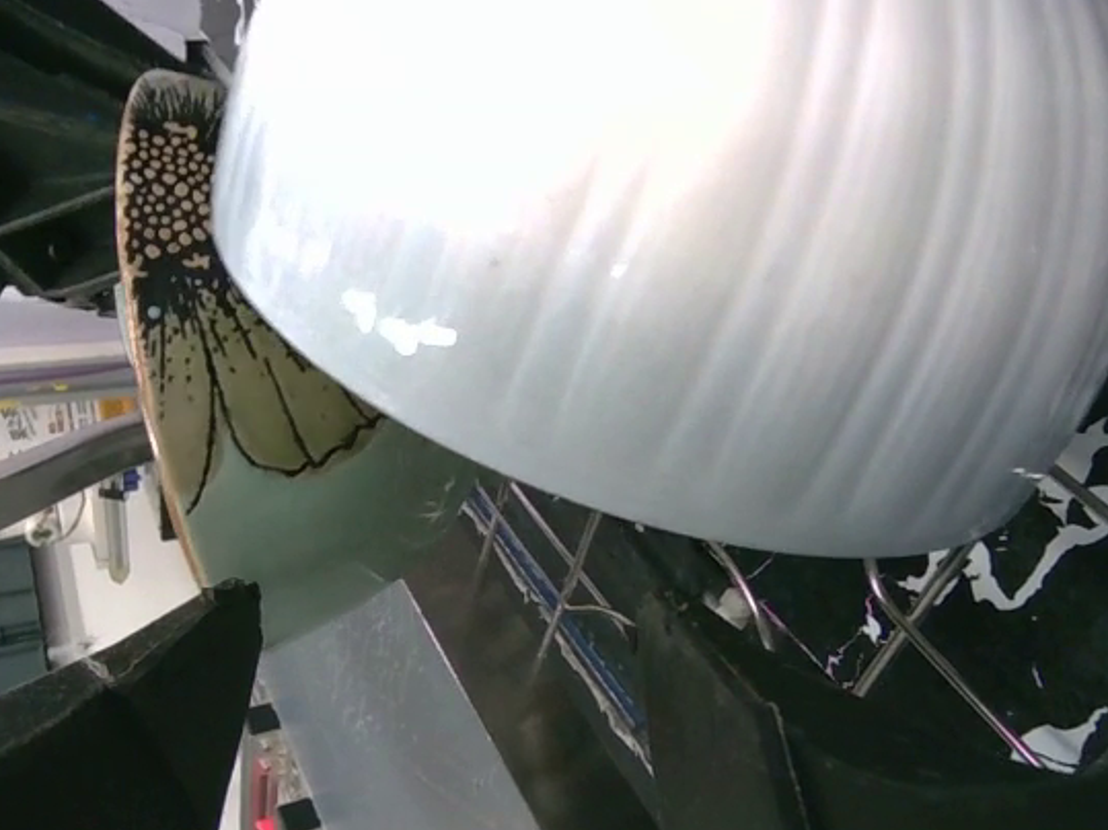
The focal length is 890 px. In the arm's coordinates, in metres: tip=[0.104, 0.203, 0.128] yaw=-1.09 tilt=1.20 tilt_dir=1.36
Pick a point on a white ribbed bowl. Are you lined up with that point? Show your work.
White ribbed bowl: pixel (702, 241)
Spot straight below the gripper: (906, 511)
Offset right in the image ≈ 0.069 m, after correcting for the viewing angle (in raw pixels, the point is left of the landing spot)
Offset up in the image ≈ 0.054 m
Image right, in the arm's axes = (cos(yaw), sin(yaw)) = (cos(-1.09), sin(-1.09)) = (0.462, -0.887)
Image up, in the arm's axes = (-sin(yaw), cos(yaw)) = (0.887, 0.462)
Move = offset right · image right + offset up · image up = 0.069 · (0.462, -0.887) + 0.054 · (0.887, 0.462) = (0.080, -0.036) m
Target = tip + move = (0.104, 0.203) + (0.080, -0.036) = (0.184, 0.167) m
Length of the move = √(0.080² + (-0.036)²) = 0.088 m
Lined up (within 0.02 m)? 0.088 ≥ 0.02, so no
